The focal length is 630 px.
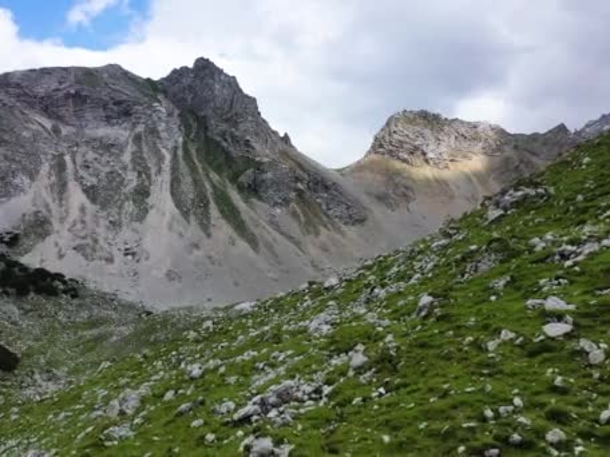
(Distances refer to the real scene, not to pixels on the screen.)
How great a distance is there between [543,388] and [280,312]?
82.2 feet

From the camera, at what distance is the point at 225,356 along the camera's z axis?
31.3m

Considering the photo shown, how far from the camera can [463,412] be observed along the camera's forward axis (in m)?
16.2

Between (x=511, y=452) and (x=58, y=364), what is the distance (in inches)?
2477

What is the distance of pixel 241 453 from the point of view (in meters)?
17.4

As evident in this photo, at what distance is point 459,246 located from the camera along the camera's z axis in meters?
34.3

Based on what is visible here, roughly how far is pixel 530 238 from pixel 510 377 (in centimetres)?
1370

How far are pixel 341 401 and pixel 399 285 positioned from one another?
46.3ft

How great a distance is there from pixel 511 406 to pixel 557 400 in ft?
3.51

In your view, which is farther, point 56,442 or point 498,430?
point 56,442

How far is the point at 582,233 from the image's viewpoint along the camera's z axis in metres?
26.9

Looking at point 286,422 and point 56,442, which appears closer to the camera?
point 286,422

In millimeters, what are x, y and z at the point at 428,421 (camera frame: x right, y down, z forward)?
(3147, 4930, 16304)

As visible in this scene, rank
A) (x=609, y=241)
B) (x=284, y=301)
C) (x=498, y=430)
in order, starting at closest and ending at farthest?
(x=498, y=430)
(x=609, y=241)
(x=284, y=301)

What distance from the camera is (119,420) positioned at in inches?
1018

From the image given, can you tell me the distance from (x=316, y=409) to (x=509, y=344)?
616 cm

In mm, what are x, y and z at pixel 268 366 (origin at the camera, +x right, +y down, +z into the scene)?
(-1539, 5772, 26364)

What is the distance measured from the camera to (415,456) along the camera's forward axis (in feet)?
49.2

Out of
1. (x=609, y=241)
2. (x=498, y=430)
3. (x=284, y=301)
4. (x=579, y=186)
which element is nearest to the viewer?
(x=498, y=430)

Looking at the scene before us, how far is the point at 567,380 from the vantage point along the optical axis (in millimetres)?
16328

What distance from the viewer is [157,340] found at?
235 ft

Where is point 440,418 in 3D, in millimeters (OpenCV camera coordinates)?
(3451, 4857, 16302)

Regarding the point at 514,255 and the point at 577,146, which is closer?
the point at 514,255
